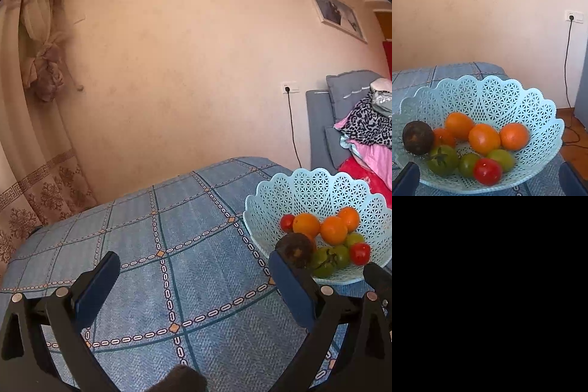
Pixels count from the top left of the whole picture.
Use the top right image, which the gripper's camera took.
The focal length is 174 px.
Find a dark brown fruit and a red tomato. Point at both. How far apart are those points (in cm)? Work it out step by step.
Dark brown fruit: pixel (418, 137), depth ~ 17.9 cm
Red tomato: pixel (487, 171), depth ~ 16.0 cm
Offset across the image ~ 8.1 cm
Depth offset = 17.9 - 16.0 = 1.9 cm
Straight-line distance = sqrt(offset across the image**2 + depth offset**2) = sqrt(8.1**2 + 1.9**2) = 8.3 cm
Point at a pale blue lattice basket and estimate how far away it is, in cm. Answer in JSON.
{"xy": [478, 99], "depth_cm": 29.5}
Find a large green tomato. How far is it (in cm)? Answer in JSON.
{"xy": [443, 160], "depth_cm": 16.8}
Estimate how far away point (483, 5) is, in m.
0.96
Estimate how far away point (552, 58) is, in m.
1.23
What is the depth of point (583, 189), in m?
0.07
